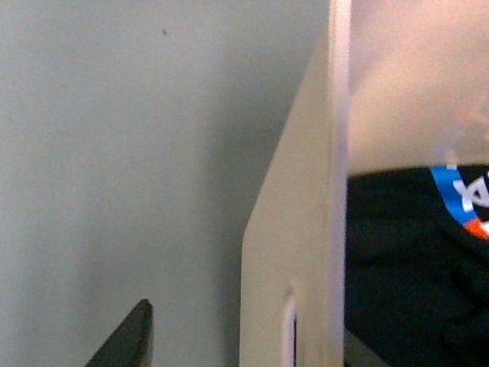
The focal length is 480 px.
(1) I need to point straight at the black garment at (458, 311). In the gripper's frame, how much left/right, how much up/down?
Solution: right: 13.7 centimetres, down: 9.6 centimetres
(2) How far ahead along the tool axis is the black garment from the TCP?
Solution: 11.6 centimetres
